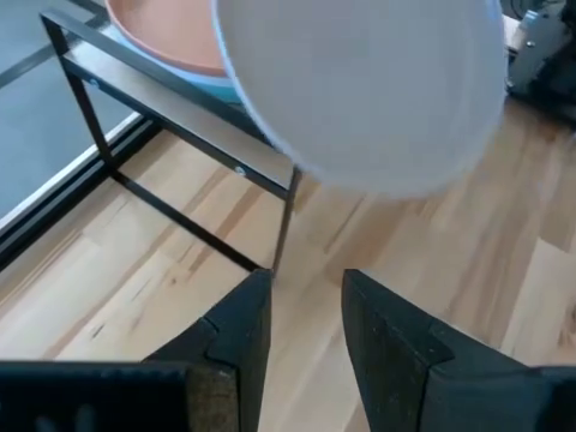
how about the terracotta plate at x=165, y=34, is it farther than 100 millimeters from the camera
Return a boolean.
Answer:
true
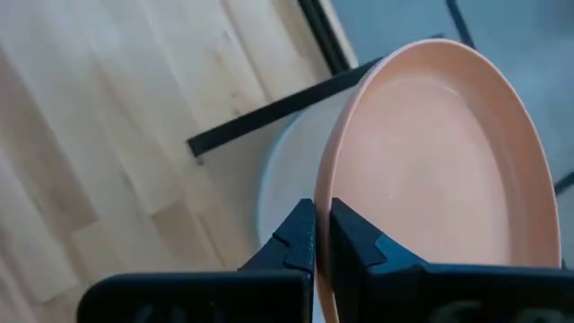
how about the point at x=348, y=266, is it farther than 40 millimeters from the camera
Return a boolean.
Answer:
true
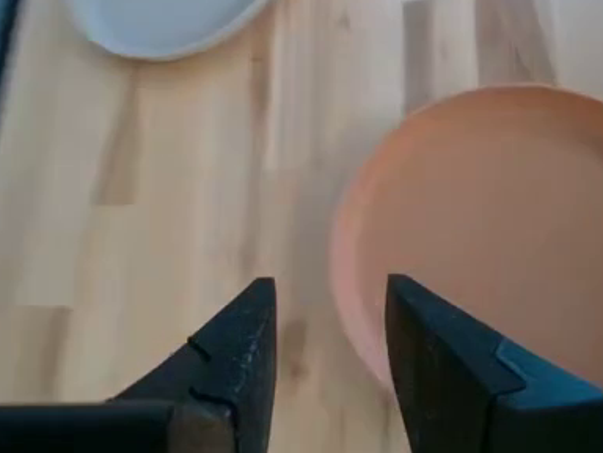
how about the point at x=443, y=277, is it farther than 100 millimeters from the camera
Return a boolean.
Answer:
true
